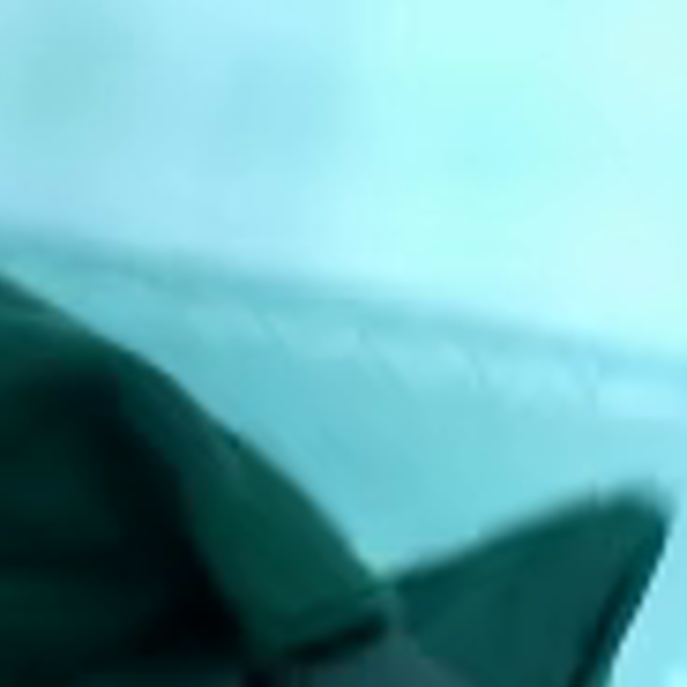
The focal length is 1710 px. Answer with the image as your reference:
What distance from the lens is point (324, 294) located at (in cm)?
57.4

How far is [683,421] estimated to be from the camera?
55.6 centimetres

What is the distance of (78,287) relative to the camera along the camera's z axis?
585mm

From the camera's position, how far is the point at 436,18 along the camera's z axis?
0.584 metres

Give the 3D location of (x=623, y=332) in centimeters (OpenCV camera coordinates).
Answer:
(9.1, -0.4, 56.2)

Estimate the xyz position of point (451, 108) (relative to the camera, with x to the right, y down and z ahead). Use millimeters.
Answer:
(36, -80, 579)

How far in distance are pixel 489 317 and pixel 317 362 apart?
59 millimetres

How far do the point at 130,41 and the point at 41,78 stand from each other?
0.113 ft

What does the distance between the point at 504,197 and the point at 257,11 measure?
108 mm

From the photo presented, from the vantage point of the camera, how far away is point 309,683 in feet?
0.539

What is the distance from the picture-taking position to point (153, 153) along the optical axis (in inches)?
23.12

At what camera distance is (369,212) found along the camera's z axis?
22.68 inches

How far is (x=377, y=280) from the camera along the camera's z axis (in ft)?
1.880

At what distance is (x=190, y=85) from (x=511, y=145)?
0.113 meters

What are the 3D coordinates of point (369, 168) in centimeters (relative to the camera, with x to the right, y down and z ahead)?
(0.9, -6.0, 57.8)

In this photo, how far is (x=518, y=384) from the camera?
0.563m

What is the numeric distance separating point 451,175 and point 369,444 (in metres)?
0.094

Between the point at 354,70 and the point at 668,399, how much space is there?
152 mm
